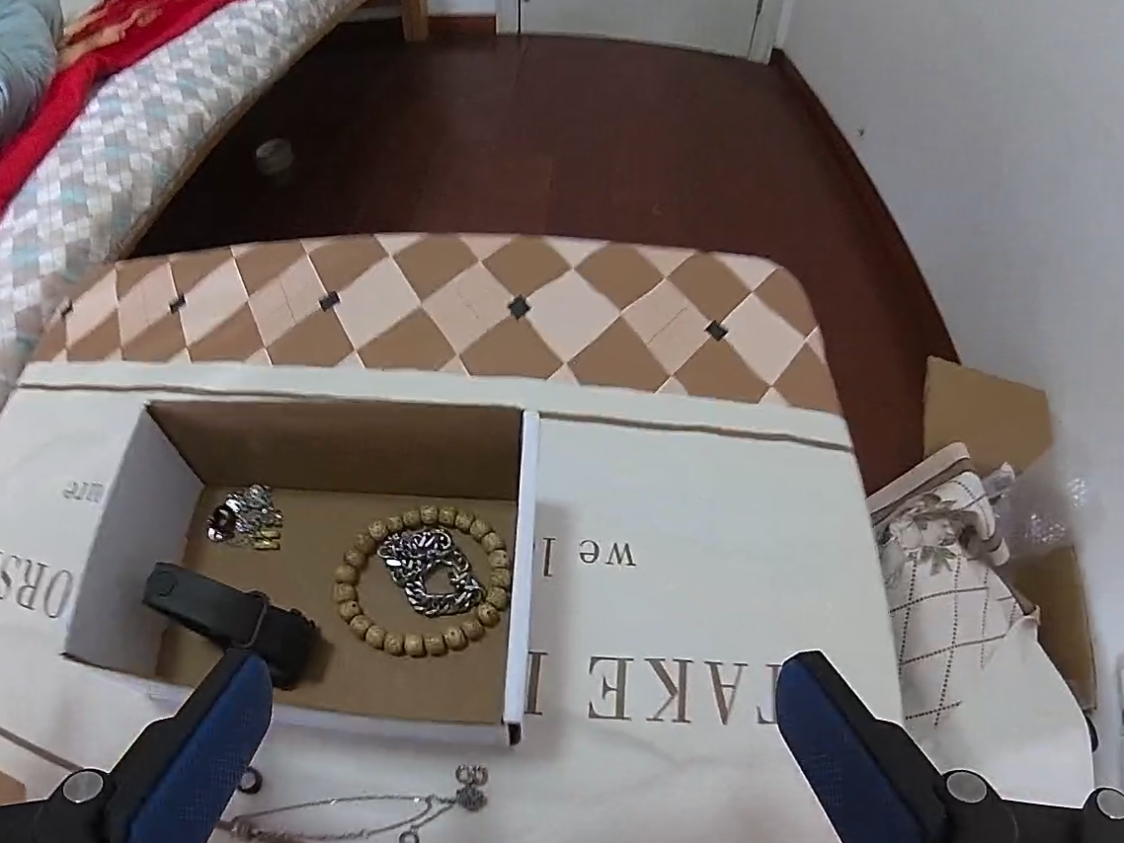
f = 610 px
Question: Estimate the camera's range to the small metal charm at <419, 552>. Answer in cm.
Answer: 27.7 cm

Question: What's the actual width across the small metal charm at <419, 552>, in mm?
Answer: 33 mm

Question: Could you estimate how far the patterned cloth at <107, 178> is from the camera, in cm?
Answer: 48.5 cm

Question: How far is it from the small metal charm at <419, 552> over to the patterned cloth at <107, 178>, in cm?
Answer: 57.8 cm

